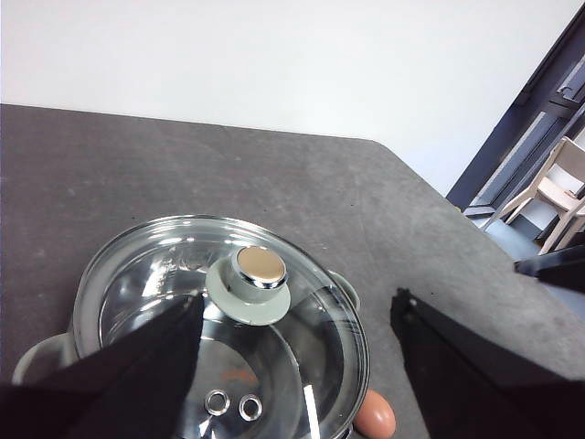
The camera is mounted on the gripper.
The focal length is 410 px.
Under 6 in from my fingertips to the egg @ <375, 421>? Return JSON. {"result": false}
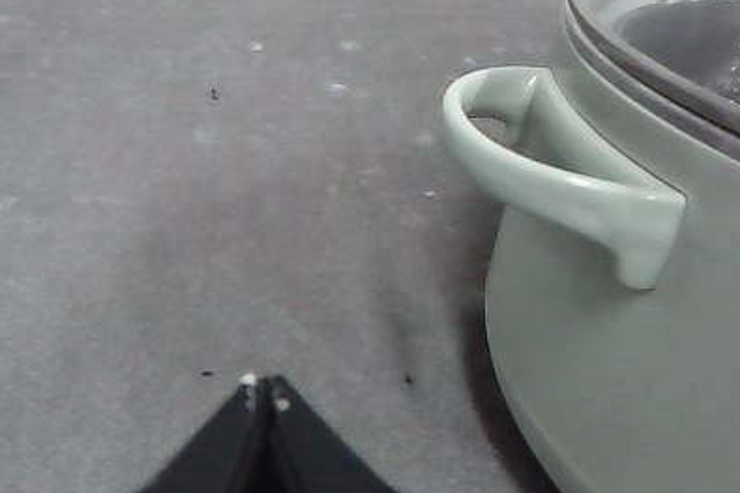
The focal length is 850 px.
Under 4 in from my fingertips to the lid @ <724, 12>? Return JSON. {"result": false}
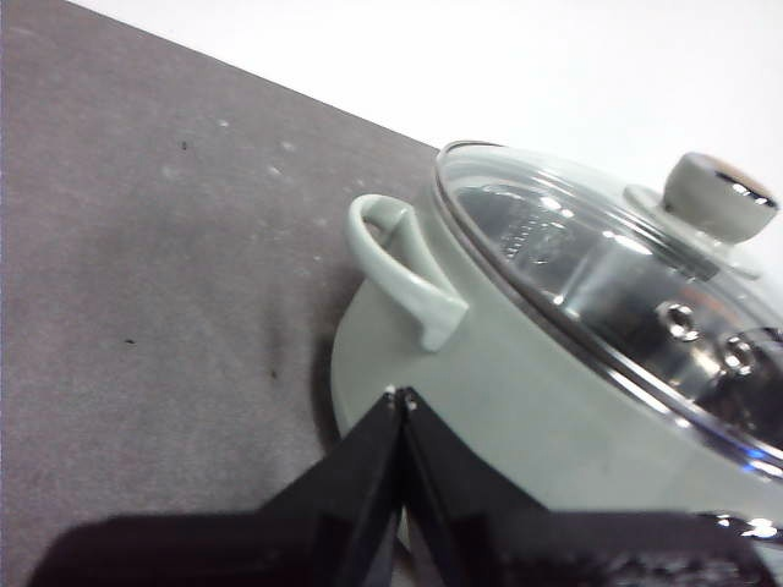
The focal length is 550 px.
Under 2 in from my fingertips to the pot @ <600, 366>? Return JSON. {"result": false}
